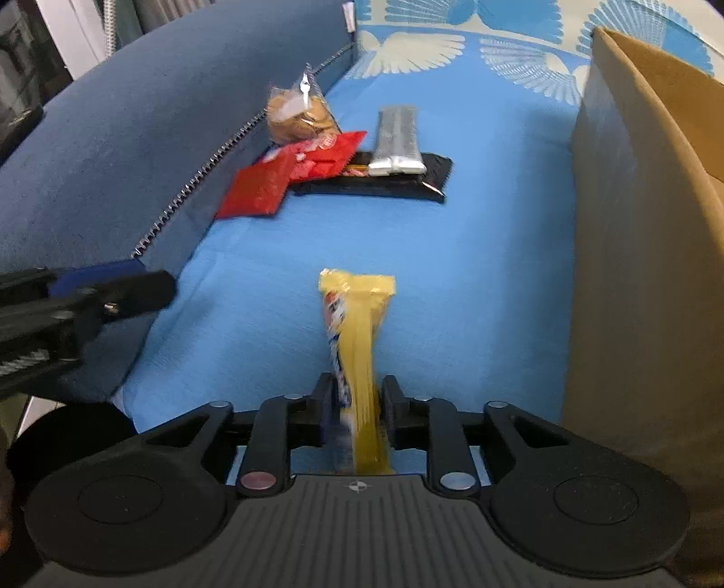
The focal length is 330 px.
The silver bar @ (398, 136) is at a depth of 25.3 centimeters.
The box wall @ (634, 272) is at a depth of 10.0 centimeters.
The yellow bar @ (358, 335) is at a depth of 13.3 centimeters.
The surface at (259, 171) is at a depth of 26.5 centimeters.
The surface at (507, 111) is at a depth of 29.9 centimeters.
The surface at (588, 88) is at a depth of 19.0 centimeters.
